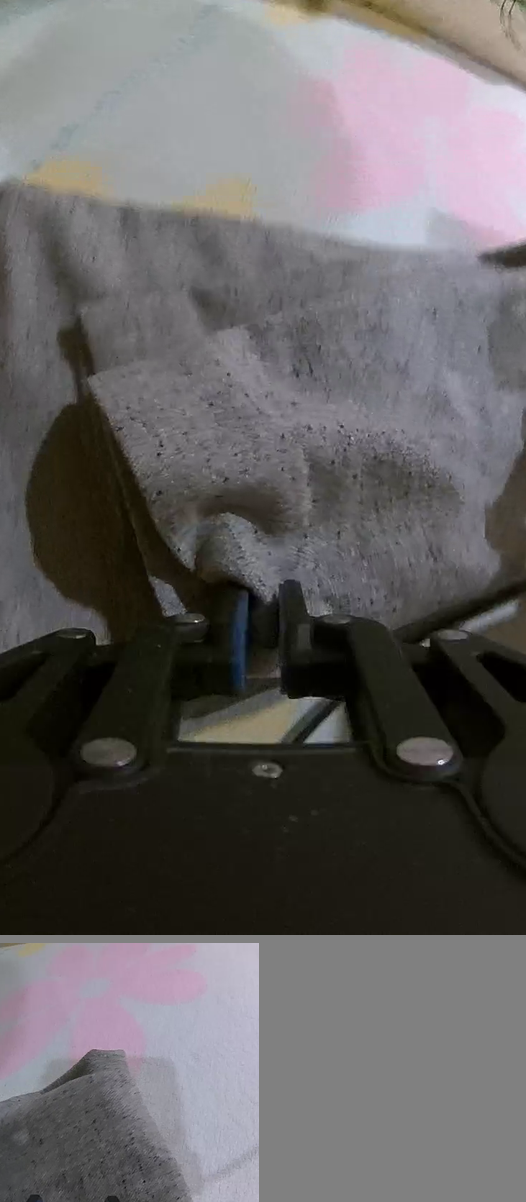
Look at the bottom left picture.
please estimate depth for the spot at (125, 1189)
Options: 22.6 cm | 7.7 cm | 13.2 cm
13.2 cm
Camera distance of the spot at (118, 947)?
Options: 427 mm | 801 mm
427 mm
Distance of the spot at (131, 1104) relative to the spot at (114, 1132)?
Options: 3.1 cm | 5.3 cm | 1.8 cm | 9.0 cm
1.8 cm
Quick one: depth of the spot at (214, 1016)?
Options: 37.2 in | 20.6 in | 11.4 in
11.4 in
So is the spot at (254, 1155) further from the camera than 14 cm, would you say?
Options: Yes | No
Yes
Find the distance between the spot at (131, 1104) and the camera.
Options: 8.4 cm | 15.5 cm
15.5 cm
